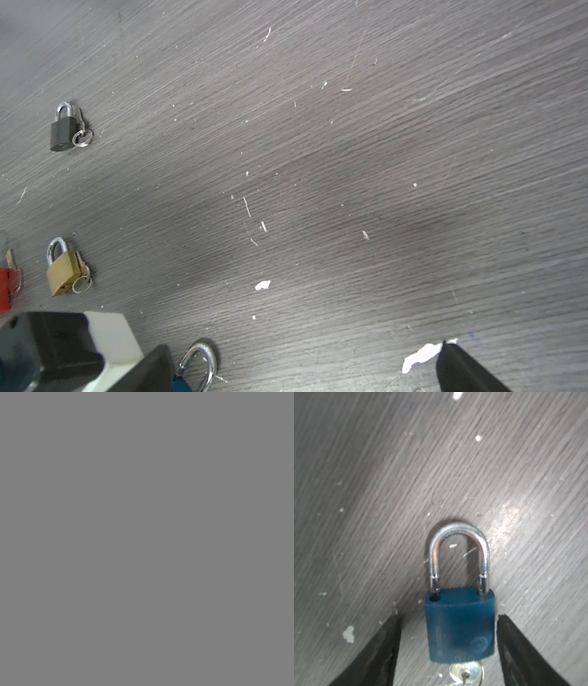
Query: What would it take, sideways and vertically, for the arm to point at the black lock at x=62, y=136? [centimeters]
Result: Left by 26.1 cm and up by 1.6 cm
Query: how far ahead of the gripper tips is the black lock at x=62, y=136 along its axis
[centimeters]
Result: About 23.4 cm
